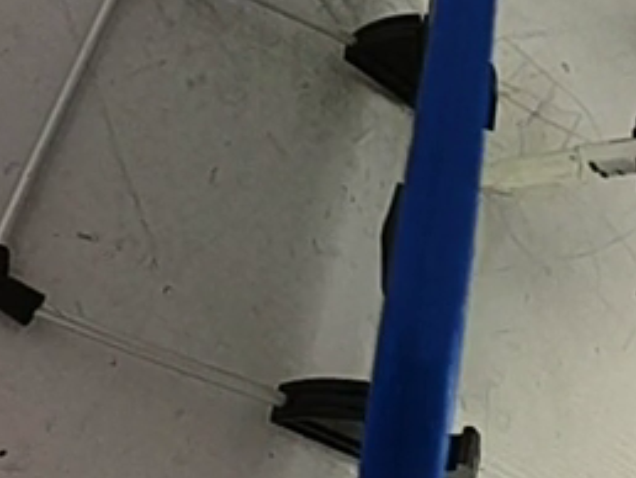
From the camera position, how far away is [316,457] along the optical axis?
27.2cm

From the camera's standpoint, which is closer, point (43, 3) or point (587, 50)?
point (43, 3)

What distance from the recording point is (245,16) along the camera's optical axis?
32.8cm

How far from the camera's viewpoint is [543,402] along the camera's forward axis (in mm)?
337

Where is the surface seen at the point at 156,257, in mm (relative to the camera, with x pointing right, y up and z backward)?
(-52, -7, -269)

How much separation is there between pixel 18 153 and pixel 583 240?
26.3 cm

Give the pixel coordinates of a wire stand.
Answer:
(60, 114)

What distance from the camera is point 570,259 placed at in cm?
38.2

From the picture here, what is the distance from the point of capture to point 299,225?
0.304m

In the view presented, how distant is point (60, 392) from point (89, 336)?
0.021 metres

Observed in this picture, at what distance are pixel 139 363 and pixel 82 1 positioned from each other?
13.1cm

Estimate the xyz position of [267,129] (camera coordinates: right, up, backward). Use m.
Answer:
(-0.019, 0.041, -0.313)

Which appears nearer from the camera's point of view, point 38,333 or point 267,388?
point 38,333

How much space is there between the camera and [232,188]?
0.295m

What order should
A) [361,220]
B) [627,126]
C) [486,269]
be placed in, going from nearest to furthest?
[361,220] < [486,269] < [627,126]

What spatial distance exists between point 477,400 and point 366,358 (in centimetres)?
5.2

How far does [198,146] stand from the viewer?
29.3 cm

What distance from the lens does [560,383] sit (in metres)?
0.347
